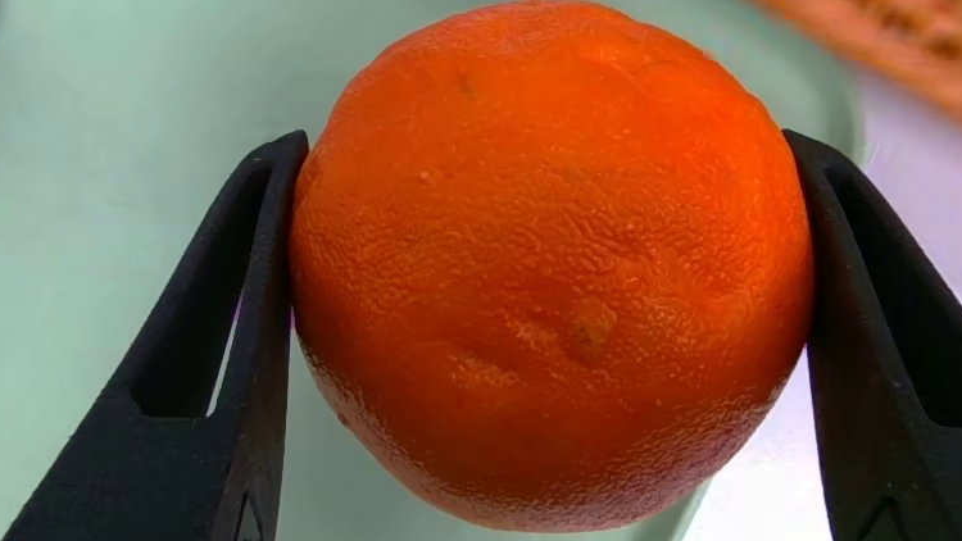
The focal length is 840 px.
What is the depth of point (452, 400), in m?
0.09
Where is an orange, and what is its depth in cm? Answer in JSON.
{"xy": [550, 230], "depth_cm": 8.7}
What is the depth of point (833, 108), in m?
0.22
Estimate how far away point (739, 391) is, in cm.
9.3
